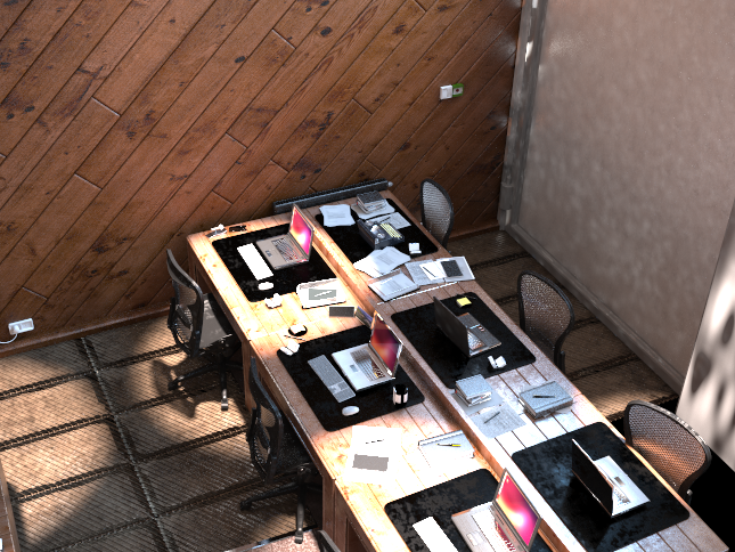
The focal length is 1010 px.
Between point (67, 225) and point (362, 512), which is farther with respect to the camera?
point (67, 225)

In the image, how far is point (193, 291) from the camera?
6814 mm

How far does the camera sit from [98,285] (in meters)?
7.80

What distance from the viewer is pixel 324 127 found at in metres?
7.92

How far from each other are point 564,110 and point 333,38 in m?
1.97

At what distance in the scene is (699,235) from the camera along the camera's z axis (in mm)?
6983

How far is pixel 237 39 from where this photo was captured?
7189 mm

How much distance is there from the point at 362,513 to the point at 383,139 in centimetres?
360

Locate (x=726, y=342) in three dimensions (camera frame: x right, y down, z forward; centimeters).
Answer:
(234, 43, 650)

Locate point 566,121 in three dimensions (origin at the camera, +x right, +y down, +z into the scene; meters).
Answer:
(1.61, -1.24, 8.10)

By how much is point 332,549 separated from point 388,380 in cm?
159

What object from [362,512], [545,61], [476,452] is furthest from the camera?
[545,61]

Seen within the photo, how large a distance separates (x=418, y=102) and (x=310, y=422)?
316 cm

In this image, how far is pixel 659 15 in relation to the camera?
683 centimetres

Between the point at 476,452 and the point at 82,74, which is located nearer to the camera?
the point at 476,452

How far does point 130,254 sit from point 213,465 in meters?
1.87

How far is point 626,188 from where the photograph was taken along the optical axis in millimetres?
7606

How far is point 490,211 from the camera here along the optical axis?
9218 mm

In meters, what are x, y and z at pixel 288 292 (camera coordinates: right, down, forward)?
(-0.56, 0.12, 7.20)

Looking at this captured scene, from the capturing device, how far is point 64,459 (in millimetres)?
6866

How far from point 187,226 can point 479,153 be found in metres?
2.62

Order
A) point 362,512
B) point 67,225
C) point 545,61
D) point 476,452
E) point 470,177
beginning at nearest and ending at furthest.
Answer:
point 362,512, point 476,452, point 67,225, point 545,61, point 470,177

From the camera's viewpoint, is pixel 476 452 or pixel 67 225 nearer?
pixel 476 452
